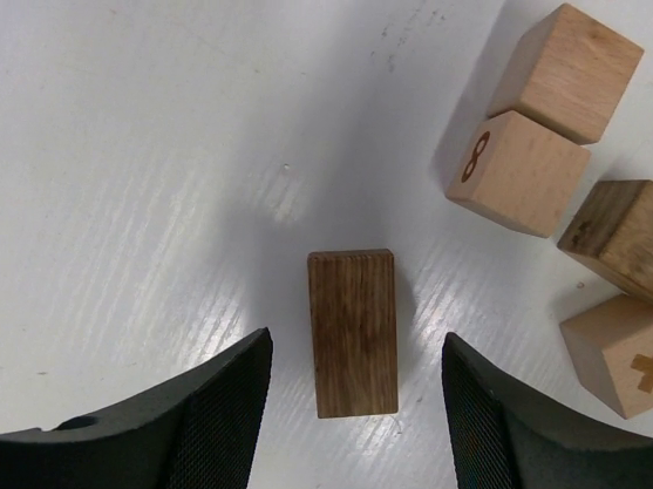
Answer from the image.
1. If the cross-marked cube near <633, 358> is tapped gently on its left side as the camera sees it, so it shifts a bit, are the dark brown block near <353, 334> and the cross-marked cube near <633, 358> further apart or closer together afterwards?
A) closer together B) further apart
B
2. Explaining to a person looking back at the camera: is the dark brown block near <353, 334> on their left or right relative to the cross-marked cube near <633, 358>?
A) right B) left
A
